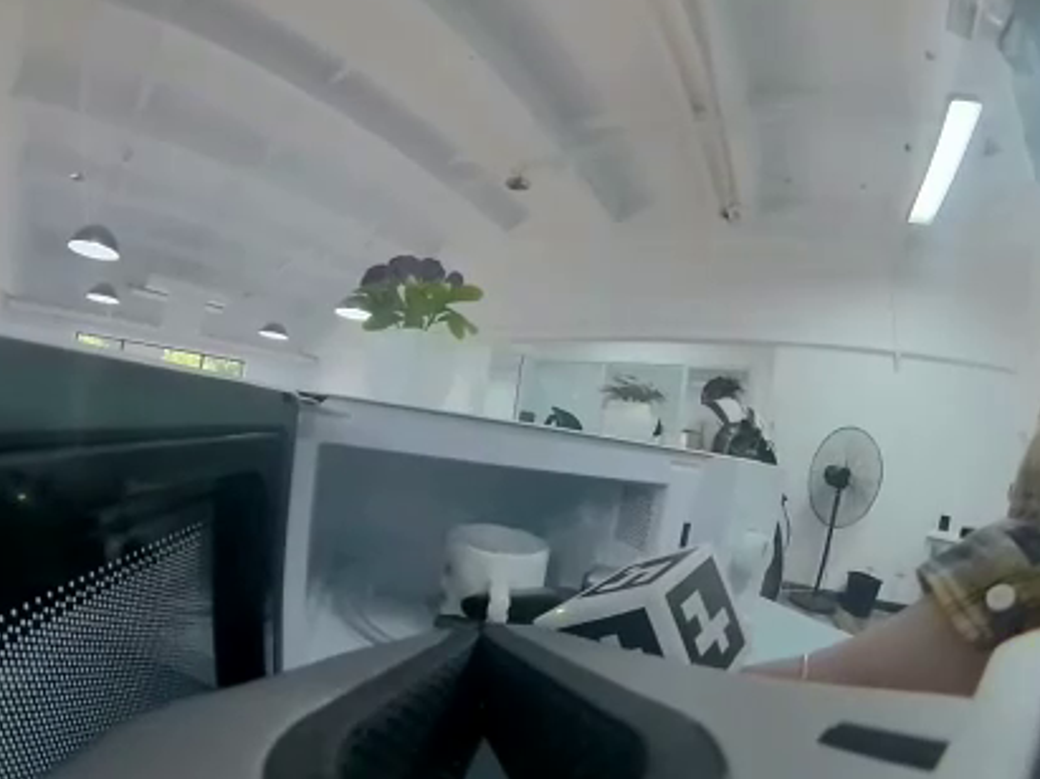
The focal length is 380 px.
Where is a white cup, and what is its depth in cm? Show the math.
Position in the image: (487, 557)
Edges: (446, 565), (543, 581)
Size in pixels = √((543 − 446)² + (581 − 565)²) = 98 px
Real size ≈ 8.9 cm
Distance from the camera = focal length × real size ÷ size in pixels = 380 × 8.9 ÷ 98 = 34.5 cm
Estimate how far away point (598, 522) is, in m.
0.39
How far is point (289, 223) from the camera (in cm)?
422.9
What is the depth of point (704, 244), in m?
3.25
